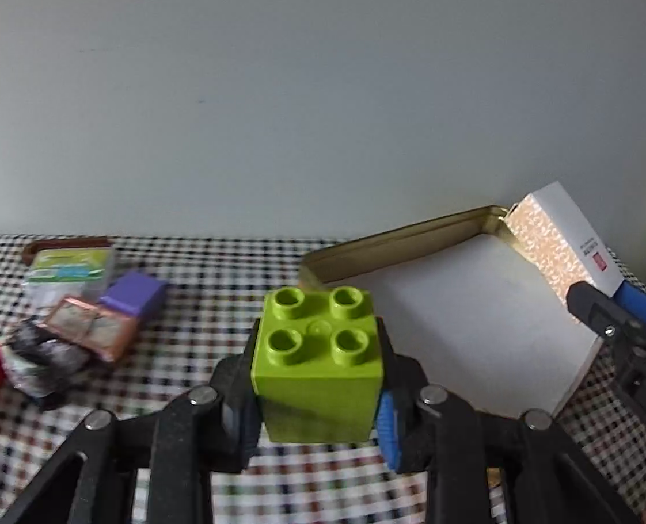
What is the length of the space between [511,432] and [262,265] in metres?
0.267

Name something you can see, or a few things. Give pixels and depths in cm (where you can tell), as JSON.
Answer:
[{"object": "gold tin", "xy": [403, 244], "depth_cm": 30.9}, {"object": "small clear box", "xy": [67, 270]}, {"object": "purple block", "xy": [136, 298], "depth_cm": 22.2}, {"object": "lime green four-stud brick", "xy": [317, 364], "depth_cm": 8.8}]

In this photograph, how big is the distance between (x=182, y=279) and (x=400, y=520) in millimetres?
238

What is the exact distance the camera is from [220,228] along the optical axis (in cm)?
33.6

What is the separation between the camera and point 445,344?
0.826ft

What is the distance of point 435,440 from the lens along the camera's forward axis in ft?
0.211

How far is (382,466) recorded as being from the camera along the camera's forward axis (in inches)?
6.86

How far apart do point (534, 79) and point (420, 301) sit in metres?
0.296

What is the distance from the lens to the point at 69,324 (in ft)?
0.616

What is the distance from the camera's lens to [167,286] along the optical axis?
0.245m

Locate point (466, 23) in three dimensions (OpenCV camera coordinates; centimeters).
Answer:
(14.1, -23.0, 26.5)

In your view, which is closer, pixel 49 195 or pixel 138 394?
pixel 138 394

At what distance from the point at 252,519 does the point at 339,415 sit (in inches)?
4.05

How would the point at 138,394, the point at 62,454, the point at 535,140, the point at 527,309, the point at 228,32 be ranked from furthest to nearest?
the point at 535,140 → the point at 527,309 → the point at 228,32 → the point at 138,394 → the point at 62,454

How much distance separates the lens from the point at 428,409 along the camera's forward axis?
7.3cm

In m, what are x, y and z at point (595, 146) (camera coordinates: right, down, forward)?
(0.419, -0.169, 0.397)

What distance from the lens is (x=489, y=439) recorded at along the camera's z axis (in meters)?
0.066

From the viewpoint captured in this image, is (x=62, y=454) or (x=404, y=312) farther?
(x=404, y=312)
